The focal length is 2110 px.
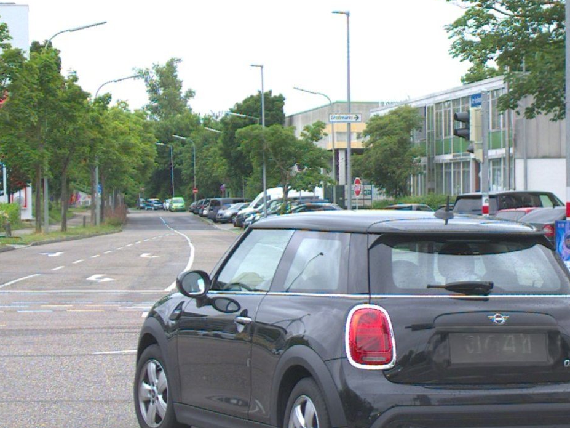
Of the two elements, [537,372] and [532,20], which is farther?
[532,20]

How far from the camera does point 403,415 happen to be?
32.3ft

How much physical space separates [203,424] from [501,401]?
282 centimetres

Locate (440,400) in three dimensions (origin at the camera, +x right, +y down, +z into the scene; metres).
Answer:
(0.73, 0.87, 9.88)

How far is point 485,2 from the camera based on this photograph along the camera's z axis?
152 feet

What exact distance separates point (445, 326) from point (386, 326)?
0.28 metres

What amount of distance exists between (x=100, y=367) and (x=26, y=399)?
8.72 feet

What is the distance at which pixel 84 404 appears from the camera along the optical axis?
48.7 ft

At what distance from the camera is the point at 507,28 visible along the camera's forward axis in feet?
157

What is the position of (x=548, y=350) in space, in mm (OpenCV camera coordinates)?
(1269, 652, 10165)

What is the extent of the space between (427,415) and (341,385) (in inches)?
23.7

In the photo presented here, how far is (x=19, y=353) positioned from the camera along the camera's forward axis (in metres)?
19.2

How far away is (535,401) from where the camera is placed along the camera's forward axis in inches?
396

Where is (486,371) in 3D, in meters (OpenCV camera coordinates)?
(0.95, 0.74, 10.01)

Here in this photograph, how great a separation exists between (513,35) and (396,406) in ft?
119

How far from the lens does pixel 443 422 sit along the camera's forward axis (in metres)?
9.84

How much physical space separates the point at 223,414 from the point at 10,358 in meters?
6.82

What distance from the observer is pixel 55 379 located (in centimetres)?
1680

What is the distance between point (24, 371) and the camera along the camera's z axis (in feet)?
56.9

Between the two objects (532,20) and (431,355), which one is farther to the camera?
(532,20)
